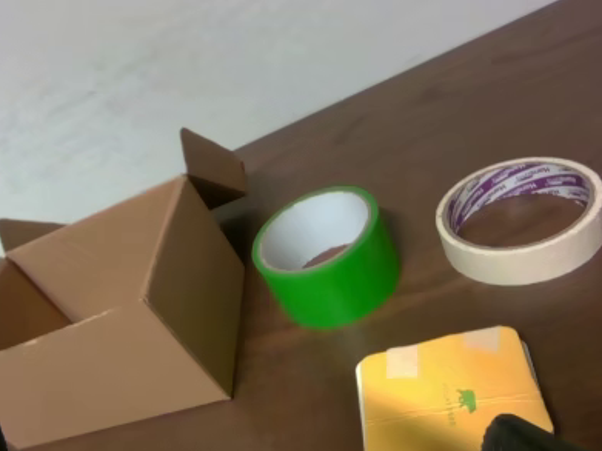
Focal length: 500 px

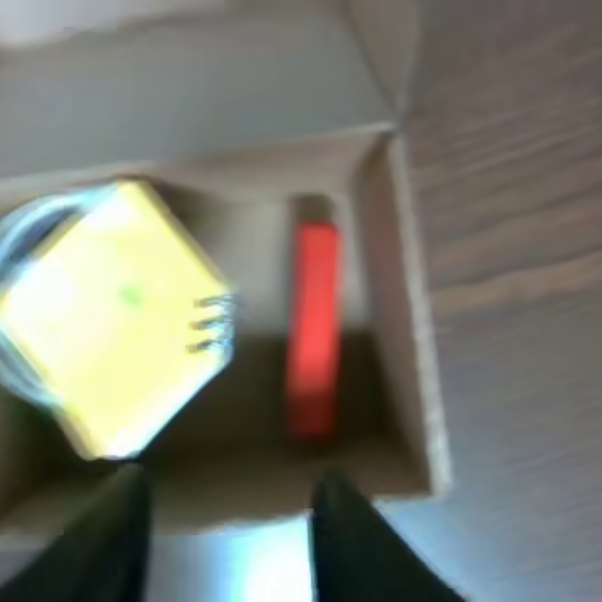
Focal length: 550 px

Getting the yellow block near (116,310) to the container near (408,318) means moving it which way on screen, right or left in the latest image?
right
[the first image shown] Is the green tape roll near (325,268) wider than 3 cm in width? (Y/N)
Y
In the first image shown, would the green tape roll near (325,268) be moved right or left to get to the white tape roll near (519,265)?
right
